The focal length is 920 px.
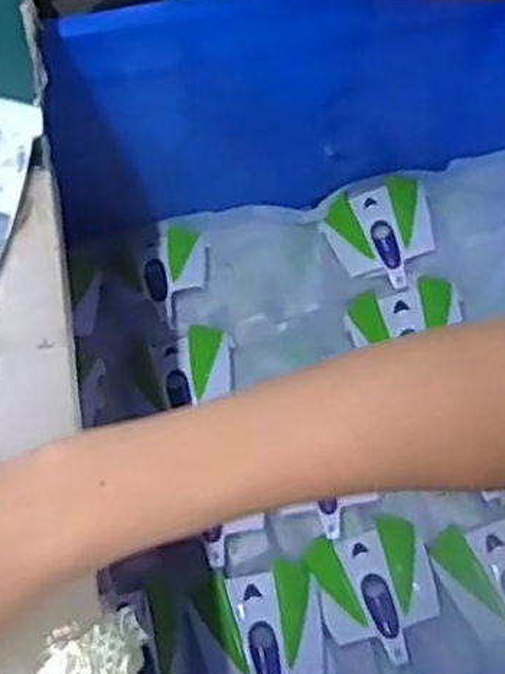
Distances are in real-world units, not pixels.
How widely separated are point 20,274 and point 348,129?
17.78 inches

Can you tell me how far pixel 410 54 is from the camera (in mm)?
793

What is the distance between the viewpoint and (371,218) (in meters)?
0.822

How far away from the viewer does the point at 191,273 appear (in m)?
0.793

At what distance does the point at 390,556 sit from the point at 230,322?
23.9 cm

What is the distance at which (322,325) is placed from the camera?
80.7 centimetres

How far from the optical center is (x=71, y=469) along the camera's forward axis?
32.1cm

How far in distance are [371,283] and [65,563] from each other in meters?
0.532

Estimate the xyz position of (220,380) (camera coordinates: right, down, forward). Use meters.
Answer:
(-0.028, 0.035, 0.749)

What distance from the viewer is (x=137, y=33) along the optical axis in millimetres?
769

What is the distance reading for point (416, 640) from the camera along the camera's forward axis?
0.664 metres

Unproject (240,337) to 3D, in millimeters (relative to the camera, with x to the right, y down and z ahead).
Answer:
(-12, 0, 808)

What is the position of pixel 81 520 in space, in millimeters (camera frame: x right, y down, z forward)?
(-59, 63, 314)

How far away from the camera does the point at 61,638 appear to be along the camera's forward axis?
0.381 meters

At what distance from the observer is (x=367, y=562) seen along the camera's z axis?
69.3 centimetres

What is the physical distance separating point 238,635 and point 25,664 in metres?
0.289
